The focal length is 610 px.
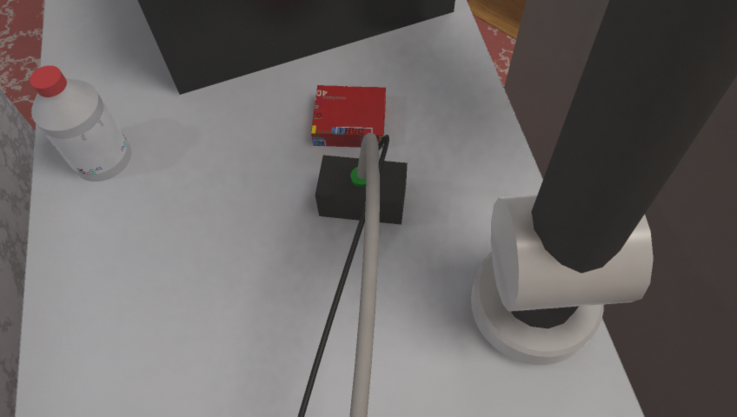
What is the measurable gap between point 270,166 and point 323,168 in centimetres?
9.2

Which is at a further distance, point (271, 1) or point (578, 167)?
point (271, 1)

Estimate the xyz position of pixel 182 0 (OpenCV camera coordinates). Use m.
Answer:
(-0.200, -0.224, 0.656)

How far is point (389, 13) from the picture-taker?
785mm

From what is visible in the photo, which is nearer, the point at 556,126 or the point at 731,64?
the point at 731,64

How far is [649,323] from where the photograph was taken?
3.241 ft

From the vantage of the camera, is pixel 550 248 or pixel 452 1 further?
pixel 452 1

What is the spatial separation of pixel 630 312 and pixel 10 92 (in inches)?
70.98

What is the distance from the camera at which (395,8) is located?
2.564 ft

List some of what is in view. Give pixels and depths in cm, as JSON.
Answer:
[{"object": "box", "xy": [348, 115], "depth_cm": 71.0}, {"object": "bottle", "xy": [78, 125], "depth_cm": 62.3}]

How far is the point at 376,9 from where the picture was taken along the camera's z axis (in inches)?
30.39

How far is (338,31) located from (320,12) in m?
0.044

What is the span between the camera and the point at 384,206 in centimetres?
63.4

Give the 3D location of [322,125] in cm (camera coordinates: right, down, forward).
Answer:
(-5.4, -9.6, 70.4)

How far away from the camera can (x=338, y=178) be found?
0.640 m

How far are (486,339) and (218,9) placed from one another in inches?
18.09

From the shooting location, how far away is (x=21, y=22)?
1.987m

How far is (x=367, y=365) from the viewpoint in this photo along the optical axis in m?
0.386
